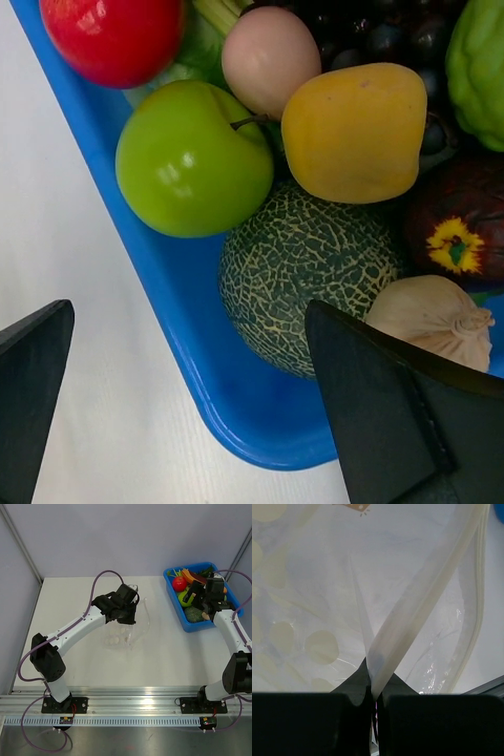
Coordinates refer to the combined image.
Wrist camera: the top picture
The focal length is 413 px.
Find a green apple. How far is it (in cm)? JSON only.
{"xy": [188, 157], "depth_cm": 18.8}
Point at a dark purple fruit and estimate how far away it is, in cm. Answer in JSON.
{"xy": [466, 226], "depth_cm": 16.3}
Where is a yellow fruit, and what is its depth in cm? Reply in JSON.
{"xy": [356, 131], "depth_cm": 16.8}
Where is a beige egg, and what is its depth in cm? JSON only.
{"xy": [270, 58], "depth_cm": 19.5}
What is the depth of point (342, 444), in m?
0.115
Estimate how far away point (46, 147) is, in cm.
39.7
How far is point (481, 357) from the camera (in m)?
0.154
